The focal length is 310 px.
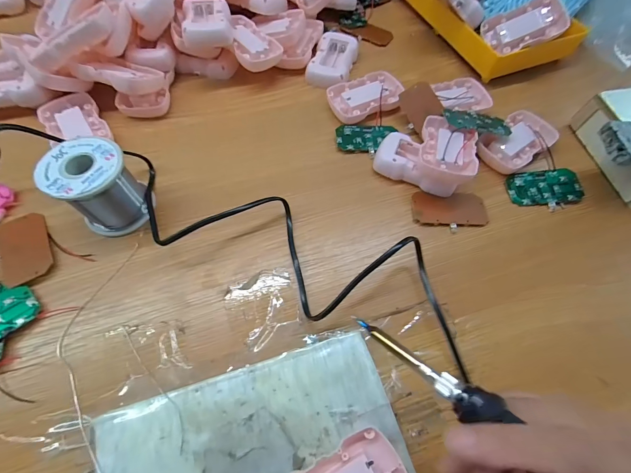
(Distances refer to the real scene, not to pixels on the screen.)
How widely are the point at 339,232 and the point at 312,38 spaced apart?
0.911ft

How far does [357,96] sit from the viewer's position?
0.358 meters

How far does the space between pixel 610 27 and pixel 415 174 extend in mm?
363

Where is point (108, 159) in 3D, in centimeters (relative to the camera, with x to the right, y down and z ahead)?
(-16.6, -6.2, 24.9)

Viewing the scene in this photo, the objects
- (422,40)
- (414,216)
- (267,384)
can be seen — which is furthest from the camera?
(422,40)

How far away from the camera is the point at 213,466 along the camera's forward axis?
20.4 centimetres

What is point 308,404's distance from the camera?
0.726ft

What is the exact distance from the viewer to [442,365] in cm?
24.0

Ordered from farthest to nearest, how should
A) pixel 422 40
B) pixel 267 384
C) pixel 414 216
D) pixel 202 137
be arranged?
1. pixel 422 40
2. pixel 202 137
3. pixel 414 216
4. pixel 267 384

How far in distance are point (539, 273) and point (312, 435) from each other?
0.247 metres

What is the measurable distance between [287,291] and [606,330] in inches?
10.91

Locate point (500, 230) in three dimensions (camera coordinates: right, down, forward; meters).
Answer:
(0.181, -0.006, 0.298)

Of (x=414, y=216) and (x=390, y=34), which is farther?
(x=390, y=34)

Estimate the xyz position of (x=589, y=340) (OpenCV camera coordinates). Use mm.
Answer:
(231, 87, 255)

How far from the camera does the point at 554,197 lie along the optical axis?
311mm

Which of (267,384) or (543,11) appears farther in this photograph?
(543,11)

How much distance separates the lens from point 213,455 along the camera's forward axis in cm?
20.7

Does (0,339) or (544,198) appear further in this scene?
(544,198)

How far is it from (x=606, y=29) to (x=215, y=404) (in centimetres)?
62.0

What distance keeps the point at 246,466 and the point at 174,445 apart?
0.051m

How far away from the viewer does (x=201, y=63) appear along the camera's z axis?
15.36 inches

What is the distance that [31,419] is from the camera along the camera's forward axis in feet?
0.718

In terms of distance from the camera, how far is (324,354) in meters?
0.237
